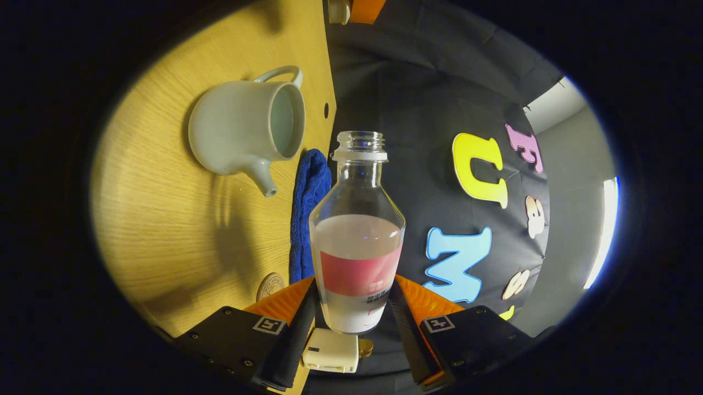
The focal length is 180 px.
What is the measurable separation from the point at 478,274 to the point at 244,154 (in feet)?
2.603

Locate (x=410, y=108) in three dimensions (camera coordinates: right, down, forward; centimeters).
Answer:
(24.6, -45.0, 62.3)

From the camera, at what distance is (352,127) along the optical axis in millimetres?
618

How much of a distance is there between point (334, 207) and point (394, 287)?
0.278 feet

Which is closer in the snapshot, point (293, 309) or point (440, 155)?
point (293, 309)

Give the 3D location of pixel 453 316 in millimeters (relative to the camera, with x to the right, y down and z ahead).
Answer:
(51, 65, 60)

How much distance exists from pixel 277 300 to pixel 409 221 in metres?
0.518

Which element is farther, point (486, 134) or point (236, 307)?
point (486, 134)

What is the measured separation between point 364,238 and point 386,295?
0.065 meters

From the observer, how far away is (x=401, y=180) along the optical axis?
1.882 feet

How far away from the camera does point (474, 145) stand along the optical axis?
59.7cm

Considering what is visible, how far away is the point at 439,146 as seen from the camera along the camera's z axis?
1.946 feet

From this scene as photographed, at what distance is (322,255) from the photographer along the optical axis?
0.307ft

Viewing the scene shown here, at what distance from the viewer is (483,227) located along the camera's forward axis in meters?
0.550

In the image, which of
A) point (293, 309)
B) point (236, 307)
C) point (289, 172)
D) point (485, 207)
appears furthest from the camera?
point (485, 207)

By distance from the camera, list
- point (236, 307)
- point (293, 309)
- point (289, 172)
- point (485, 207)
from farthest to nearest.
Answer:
point (485, 207) → point (289, 172) → point (236, 307) → point (293, 309)

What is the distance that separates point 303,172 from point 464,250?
0.603m

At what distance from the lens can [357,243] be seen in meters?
0.086

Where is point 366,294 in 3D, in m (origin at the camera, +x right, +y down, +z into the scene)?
(0.009, 0.065, 0.095)

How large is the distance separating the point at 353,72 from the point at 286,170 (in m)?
0.778

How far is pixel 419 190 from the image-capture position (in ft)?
1.869

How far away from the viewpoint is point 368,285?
0.093 meters
